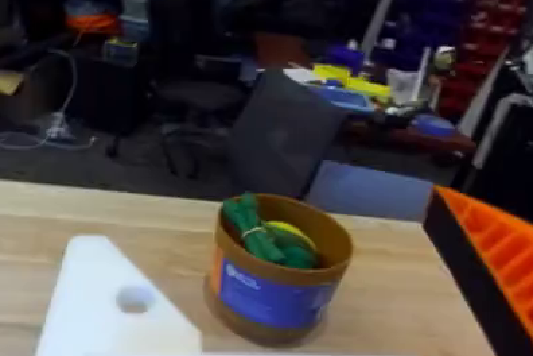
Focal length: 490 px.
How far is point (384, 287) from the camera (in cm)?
59.8
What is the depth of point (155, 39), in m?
3.140
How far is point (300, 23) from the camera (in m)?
3.343
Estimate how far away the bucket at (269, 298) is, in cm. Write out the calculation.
Physical size ≈ 12.0 cm
Edge pixels: (215, 242), (332, 297)
Size in pixels = √((332 − 215)² + (297 − 242)²) = 129 px
Distance from the camera = focal length × physical size / size in pixels = 490 × 12.0 / 129 = 45.6 cm
